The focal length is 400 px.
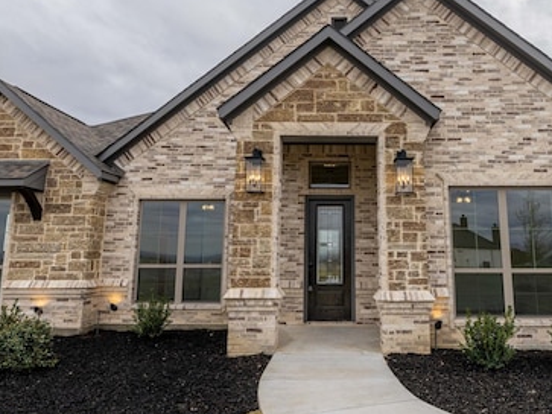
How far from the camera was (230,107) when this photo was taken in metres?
6.88

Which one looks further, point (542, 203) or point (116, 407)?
point (542, 203)

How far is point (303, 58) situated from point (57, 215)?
19.5 ft

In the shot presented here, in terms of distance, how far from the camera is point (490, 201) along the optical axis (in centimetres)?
700

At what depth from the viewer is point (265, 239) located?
666 cm

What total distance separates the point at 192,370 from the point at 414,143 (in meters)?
4.94

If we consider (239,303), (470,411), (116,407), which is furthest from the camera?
(239,303)

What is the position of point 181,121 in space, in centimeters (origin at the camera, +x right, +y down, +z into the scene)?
(-200, -193, 923)

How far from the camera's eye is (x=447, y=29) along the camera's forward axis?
24.9 feet

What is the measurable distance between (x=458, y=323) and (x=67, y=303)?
745 cm

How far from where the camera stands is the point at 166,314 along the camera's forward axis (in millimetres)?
8346

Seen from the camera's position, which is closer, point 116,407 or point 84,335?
point 116,407

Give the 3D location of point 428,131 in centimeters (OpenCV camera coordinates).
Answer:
(265, -131, 660)

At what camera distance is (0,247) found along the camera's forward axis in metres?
9.25

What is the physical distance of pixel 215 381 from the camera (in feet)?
18.8

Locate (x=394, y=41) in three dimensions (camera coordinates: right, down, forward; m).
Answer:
(2.45, -3.38, 7.80)

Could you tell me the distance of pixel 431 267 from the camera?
6.94m

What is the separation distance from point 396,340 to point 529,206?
356cm

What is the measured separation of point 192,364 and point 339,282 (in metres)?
3.44

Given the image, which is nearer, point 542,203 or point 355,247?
point 542,203

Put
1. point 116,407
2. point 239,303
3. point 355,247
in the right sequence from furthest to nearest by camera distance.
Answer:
point 355,247
point 239,303
point 116,407

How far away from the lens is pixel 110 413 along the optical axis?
5.13 meters

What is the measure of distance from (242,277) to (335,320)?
291 cm
